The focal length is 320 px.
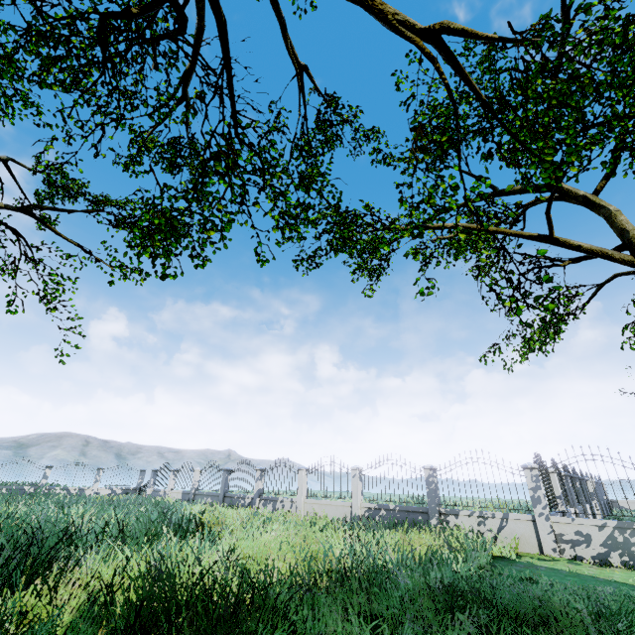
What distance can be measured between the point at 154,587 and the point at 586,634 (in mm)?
5380

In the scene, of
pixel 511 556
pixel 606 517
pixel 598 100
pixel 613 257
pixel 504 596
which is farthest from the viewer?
pixel 606 517

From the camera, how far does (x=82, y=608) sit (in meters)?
3.92

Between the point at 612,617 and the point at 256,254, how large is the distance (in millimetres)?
11428

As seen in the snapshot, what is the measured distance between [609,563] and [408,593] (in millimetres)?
6823

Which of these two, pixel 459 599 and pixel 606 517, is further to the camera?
pixel 606 517

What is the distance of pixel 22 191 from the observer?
2575cm

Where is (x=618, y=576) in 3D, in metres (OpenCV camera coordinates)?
(6.41, 5.53, 6.76)

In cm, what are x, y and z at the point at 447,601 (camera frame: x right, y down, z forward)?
(197, 429, 480)

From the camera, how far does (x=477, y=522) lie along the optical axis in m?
10.1

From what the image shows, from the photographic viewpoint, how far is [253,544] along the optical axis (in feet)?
24.3

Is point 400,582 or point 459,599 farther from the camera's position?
point 459,599

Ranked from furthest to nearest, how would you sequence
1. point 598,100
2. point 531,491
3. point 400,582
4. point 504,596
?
point 598,100, point 531,491, point 504,596, point 400,582

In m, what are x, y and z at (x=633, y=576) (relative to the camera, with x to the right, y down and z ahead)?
(6.76, 5.55, 6.79)

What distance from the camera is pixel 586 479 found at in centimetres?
2000

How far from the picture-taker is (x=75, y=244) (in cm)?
1992

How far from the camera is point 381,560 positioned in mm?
6508

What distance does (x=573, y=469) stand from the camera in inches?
680

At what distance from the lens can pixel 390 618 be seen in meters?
3.94

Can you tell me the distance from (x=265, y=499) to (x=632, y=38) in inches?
819

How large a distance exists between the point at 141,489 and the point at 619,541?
29680 mm

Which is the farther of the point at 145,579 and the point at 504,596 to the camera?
the point at 504,596

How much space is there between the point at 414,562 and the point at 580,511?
13808 mm
